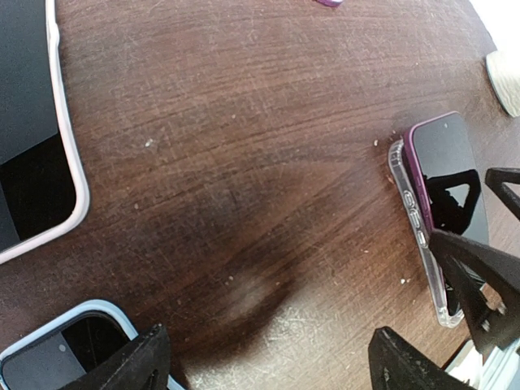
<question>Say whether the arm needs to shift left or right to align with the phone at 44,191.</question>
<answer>Left.</answer>
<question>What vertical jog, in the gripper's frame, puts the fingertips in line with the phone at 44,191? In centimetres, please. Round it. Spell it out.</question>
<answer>Up by six centimetres.</answer>
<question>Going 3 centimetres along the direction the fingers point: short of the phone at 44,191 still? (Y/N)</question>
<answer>N.</answer>
